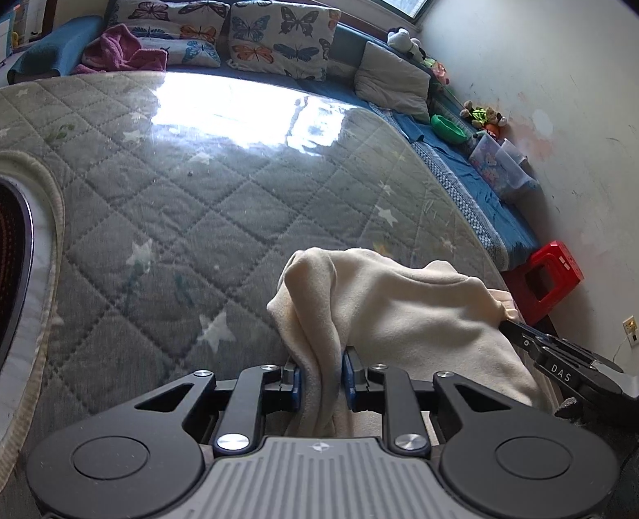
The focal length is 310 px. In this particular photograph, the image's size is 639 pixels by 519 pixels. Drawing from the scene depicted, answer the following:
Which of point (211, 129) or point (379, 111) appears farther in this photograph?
point (379, 111)

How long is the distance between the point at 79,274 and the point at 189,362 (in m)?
0.093

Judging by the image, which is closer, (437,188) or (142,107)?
(142,107)

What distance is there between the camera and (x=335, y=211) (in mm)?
287

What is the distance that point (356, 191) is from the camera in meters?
0.326

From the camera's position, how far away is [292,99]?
0.421m

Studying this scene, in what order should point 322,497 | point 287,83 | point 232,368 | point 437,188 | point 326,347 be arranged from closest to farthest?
point 322,497 < point 326,347 < point 232,368 < point 437,188 < point 287,83

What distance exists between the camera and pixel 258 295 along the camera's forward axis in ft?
0.642

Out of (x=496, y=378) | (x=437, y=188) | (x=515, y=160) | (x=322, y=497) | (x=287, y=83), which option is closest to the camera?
(x=322, y=497)

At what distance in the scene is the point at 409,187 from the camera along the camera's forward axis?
39.4 centimetres

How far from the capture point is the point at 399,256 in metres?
0.288

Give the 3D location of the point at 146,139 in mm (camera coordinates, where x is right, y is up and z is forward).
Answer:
(-166, 119, 243)

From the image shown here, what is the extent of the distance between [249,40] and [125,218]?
62.92 inches

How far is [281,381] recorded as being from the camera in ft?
0.336

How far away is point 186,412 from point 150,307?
11.3cm

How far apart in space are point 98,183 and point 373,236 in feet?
0.832

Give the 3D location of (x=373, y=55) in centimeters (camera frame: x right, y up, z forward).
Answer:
(34.5, 135.5, 165.5)

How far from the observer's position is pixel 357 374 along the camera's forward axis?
0.110 m

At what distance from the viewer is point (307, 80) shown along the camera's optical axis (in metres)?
1.524

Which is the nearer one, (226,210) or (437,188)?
(226,210)

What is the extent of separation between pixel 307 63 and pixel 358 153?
4.884 feet

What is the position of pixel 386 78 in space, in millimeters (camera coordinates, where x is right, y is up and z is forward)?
(446, 1227, 1749)

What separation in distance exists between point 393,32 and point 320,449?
2504mm
